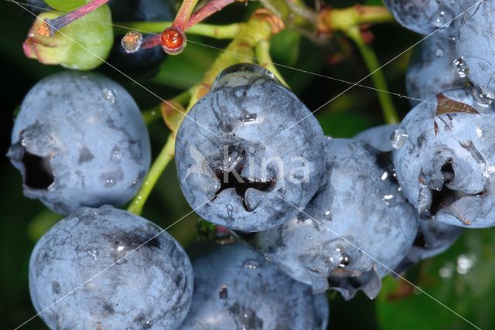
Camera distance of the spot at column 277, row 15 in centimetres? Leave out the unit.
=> 10.5
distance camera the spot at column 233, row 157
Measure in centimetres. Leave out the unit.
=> 8.8
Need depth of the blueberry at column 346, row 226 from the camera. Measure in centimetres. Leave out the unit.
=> 9.5
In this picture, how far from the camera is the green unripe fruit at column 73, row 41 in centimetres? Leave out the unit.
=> 9.9
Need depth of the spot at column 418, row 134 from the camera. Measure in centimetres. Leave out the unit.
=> 9.3
